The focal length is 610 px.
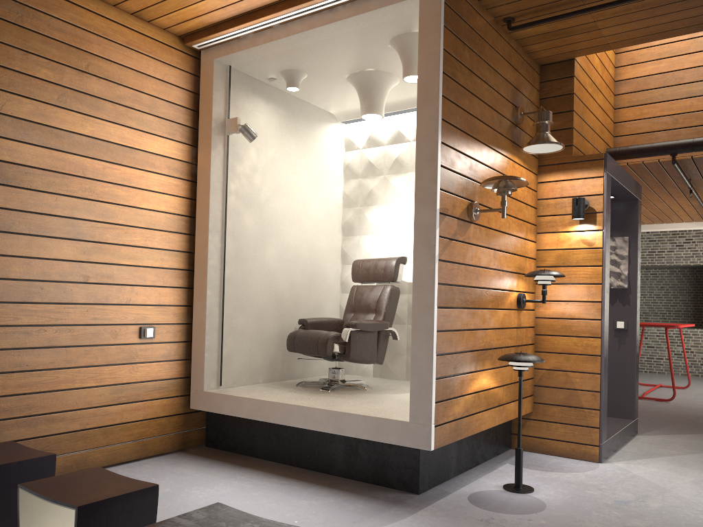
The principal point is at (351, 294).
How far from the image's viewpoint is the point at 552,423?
4.71m

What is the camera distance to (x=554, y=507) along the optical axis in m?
3.47

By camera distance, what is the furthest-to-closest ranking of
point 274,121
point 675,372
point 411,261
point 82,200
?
point 675,372 → point 411,261 → point 274,121 → point 82,200

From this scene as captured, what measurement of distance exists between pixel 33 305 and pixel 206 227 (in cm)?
133

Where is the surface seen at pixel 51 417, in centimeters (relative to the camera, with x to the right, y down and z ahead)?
(-183, 75, 371)

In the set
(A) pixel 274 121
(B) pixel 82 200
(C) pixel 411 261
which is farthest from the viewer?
(C) pixel 411 261

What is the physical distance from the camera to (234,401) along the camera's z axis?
427 centimetres

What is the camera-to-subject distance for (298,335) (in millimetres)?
4799

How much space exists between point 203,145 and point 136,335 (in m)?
1.48

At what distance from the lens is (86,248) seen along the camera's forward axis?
3.88 meters

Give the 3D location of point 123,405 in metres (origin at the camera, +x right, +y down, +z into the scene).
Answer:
(-1.54, 0.75, 4.11)

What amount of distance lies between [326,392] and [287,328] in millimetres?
864

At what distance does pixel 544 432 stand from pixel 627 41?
2953 millimetres

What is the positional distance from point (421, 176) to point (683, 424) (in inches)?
177

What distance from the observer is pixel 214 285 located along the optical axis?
4.53 m

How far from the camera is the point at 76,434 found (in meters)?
3.84

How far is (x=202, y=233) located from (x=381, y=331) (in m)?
1.58

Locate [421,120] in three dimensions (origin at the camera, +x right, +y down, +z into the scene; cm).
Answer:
(40, -99, 348)

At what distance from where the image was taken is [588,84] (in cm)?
504

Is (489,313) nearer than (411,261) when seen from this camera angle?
Yes

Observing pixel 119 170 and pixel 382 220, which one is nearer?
pixel 119 170

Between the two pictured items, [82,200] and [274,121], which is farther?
[274,121]

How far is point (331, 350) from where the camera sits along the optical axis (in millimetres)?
4537
